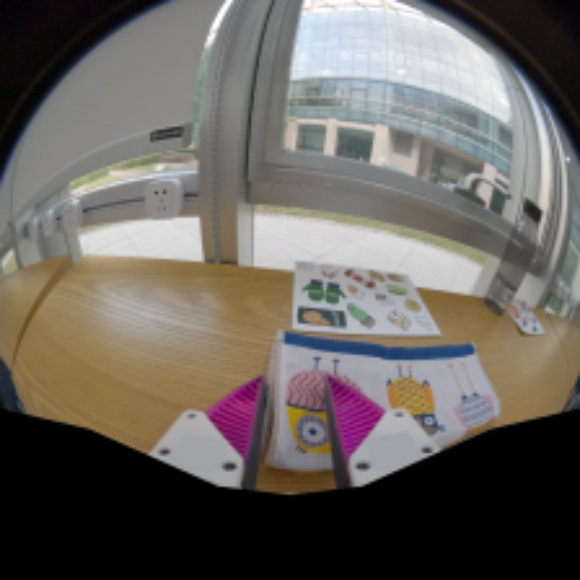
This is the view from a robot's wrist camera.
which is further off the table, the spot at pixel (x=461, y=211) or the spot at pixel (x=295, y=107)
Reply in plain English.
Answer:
The one that's higher is the spot at pixel (x=295, y=107).
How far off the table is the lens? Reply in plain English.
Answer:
The camera is 0.195 m above the table.
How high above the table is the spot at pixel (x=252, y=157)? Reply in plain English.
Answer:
Relative to the table, the height of the spot at pixel (x=252, y=157) is 0.166 m.
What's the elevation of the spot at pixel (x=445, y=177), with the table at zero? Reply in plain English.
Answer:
Measured up from the table, the spot at pixel (x=445, y=177) is at 0.198 m.
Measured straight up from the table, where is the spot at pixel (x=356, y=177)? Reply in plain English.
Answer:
Measured up from the table, the spot at pixel (x=356, y=177) is at 0.148 m.
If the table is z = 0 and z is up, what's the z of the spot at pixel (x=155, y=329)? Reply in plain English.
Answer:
Relative to the table, the height of the spot at pixel (x=155, y=329) is 0.000 m.
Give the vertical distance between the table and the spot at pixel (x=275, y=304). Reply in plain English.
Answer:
Measured up from the table, the spot at pixel (x=275, y=304) is at 0.000 m.
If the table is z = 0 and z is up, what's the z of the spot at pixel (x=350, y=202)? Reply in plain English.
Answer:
Relative to the table, the height of the spot at pixel (x=350, y=202) is 0.103 m.
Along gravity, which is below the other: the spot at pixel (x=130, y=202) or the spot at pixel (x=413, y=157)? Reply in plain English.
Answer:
Of the spot at pixel (x=130, y=202) and the spot at pixel (x=413, y=157), the spot at pixel (x=130, y=202) is lower.
